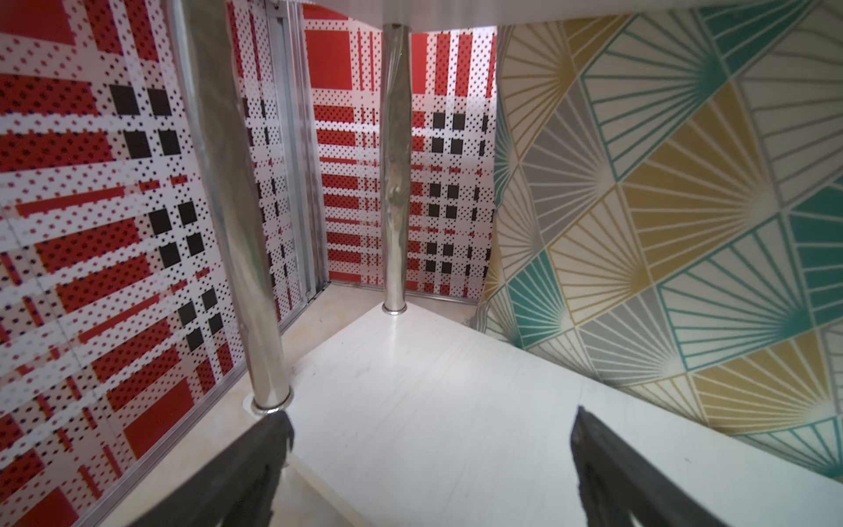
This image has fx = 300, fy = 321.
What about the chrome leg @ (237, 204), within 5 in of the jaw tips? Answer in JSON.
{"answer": false}

